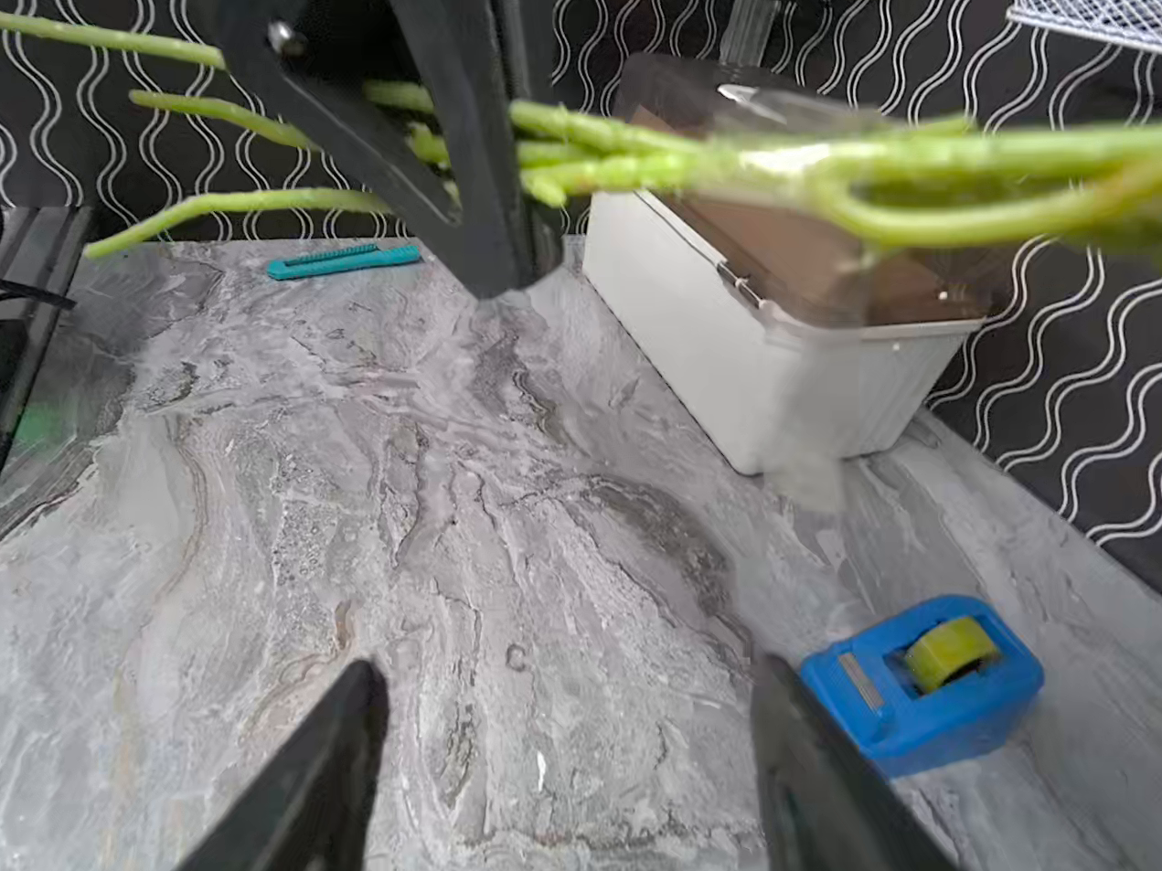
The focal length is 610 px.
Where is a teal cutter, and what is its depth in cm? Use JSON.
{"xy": [361, 256], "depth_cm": 61.3}
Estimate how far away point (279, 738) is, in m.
0.270
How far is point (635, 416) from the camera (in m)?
0.505
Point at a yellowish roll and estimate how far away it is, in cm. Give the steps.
Location: (953, 648)
Opposite edges: (910, 672), (985, 631)
Size in pixels = sqrt((985 - 910)^2 + (672 - 631)^2) = 85 px
Physical size: about 4.1 cm
Distance = focal length * physical size / size in pixels = 610 * 4.1 / 85 = 29.4 cm
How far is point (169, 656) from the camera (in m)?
0.288
